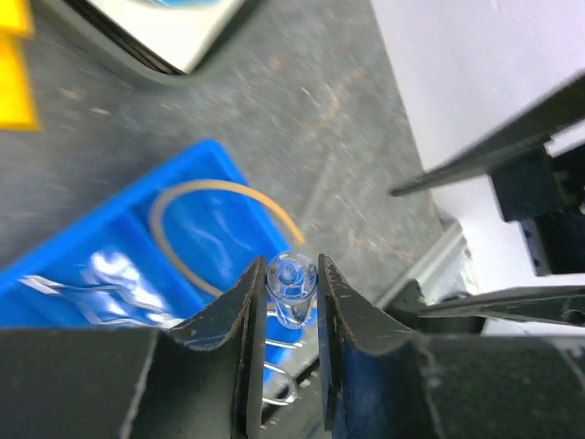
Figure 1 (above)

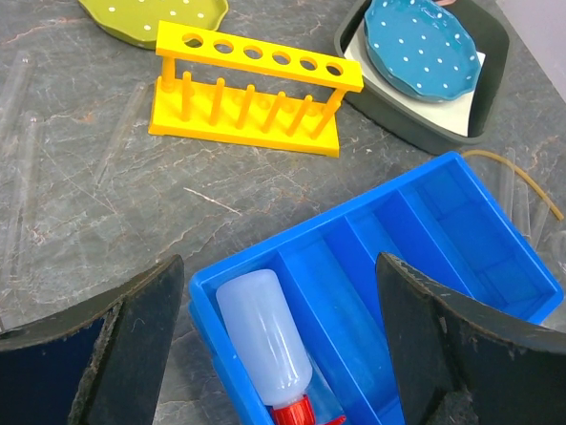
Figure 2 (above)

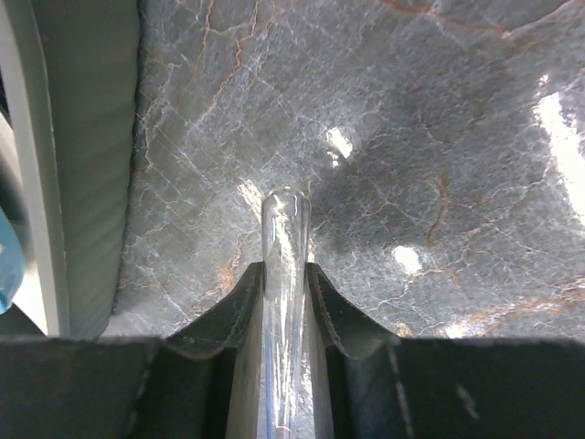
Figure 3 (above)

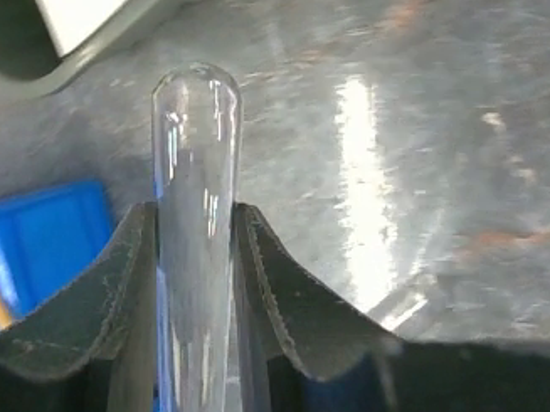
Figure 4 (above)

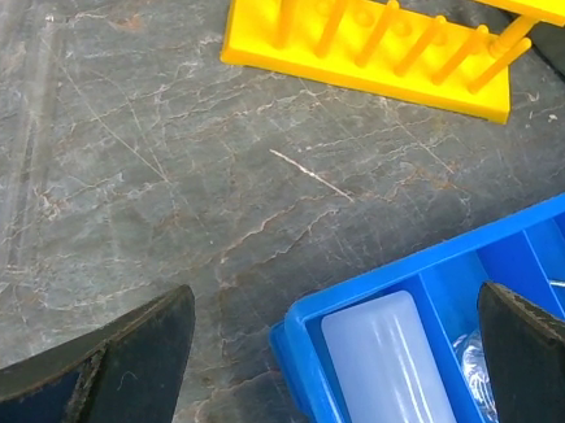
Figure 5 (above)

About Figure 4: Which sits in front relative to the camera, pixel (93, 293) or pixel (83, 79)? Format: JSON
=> {"answer": "pixel (93, 293)"}
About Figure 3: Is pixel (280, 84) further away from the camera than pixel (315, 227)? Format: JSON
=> {"answer": false}
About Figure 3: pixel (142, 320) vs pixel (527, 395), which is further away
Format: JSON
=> {"answer": "pixel (142, 320)"}
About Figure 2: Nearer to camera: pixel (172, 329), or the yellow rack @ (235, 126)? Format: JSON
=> {"answer": "pixel (172, 329)"}
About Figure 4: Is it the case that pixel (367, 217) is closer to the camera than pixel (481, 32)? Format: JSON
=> {"answer": false}
